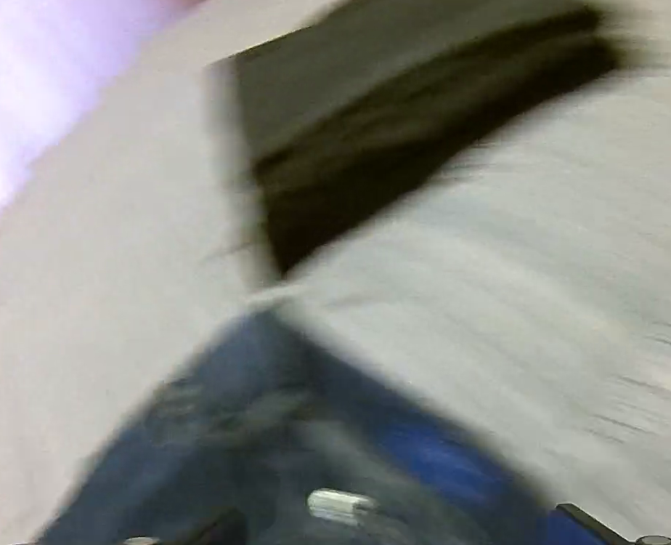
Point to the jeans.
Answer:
(323, 459)

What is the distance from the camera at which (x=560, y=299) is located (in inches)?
10.42

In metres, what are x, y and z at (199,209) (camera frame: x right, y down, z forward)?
(-0.140, -0.068, 0.541)

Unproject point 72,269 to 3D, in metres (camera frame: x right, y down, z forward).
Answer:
(-0.349, -0.017, 0.652)

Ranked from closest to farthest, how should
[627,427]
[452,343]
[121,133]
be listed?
[627,427], [452,343], [121,133]

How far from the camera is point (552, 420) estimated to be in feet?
0.734

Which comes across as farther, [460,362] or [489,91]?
[489,91]

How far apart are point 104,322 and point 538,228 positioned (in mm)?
424

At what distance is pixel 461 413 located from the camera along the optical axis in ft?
0.819

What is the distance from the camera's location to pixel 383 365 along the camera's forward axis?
0.291m

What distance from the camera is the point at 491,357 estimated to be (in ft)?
0.862

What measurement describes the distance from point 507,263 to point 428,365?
77 mm

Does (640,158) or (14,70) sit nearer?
(640,158)

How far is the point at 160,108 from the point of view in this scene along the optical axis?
87.9 centimetres

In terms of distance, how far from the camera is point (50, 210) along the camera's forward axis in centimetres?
91.3

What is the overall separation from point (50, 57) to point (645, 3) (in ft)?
5.195

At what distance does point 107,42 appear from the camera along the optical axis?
1.482 meters
